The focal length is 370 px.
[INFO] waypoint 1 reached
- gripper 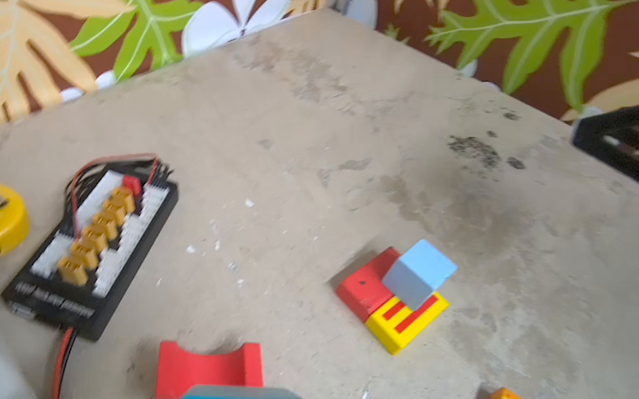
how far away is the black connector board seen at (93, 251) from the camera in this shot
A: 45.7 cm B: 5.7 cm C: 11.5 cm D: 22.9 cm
D

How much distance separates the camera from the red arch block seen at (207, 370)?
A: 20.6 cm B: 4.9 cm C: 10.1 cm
A

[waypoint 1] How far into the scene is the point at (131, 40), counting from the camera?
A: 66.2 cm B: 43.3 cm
B

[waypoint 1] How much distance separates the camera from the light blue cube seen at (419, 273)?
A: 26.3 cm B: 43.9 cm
A

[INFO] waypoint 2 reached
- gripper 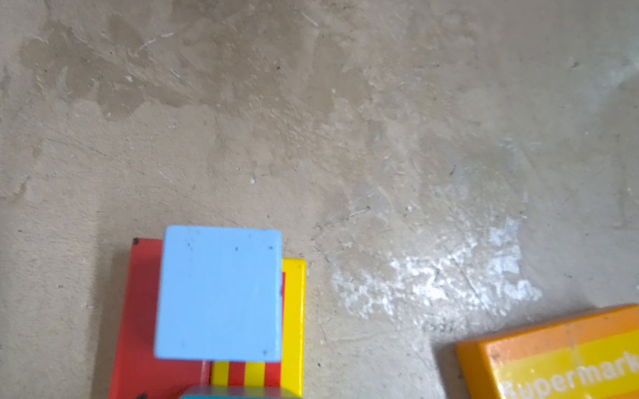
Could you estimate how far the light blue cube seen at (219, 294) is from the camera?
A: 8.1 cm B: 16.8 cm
A

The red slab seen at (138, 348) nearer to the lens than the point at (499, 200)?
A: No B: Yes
B

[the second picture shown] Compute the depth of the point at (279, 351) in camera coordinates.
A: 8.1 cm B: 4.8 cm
A

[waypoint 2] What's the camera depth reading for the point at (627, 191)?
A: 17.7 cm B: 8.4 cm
A

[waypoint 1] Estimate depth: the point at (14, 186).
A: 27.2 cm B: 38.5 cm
A

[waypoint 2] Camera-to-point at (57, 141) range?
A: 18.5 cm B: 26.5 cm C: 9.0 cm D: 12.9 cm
D

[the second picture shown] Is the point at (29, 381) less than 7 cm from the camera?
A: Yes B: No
B

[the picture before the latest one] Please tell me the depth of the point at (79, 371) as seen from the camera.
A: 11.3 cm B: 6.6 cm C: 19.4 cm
C

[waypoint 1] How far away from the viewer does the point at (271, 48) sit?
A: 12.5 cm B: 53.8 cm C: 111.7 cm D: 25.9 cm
B

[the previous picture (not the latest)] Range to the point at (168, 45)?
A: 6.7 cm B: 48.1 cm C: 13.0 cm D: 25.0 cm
B

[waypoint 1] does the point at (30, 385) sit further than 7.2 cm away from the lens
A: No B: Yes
B

